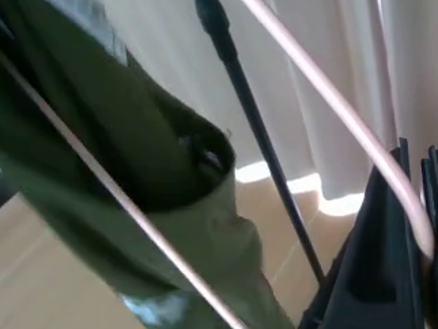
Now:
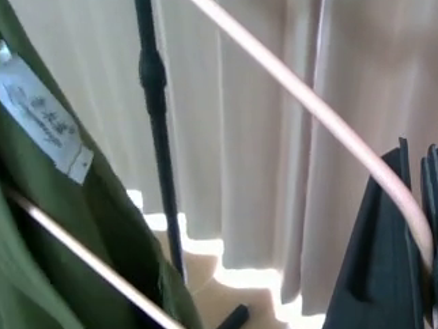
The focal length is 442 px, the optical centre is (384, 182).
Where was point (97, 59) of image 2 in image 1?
[150, 24]
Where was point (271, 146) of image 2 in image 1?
[345, 66]
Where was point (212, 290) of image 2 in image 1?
[322, 221]
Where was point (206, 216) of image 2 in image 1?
[296, 153]
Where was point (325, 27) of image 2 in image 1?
out of view
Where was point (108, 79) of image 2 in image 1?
[167, 42]
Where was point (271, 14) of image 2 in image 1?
out of view
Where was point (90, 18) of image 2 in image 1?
out of view
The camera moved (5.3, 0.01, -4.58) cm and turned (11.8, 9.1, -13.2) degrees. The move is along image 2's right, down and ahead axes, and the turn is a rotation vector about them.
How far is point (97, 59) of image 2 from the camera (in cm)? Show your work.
Same point in image 1: (150, 24)
Lens distortion: too large to triangulate
Depth by eye ≈ 89.4 cm
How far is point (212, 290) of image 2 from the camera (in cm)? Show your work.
Same point in image 1: (322, 221)
Lens distortion: small
With the camera's turn undone = (322, 221) rotated by (-11.8, -9.1, 13.2) degrees = (226, 293)
Parallax in x = 226 - 212 = 14 px
Pixels from centre = 226 - 384 = -158 px
Depth = (focal length * move right - pixels from centre * move ahead) / parallax = (442 * 5.3 - (-158) * (-4.58)) / 14 = (2342.6 - 723.64) / 14 = 1618.96 / 14 = 115.6 cm
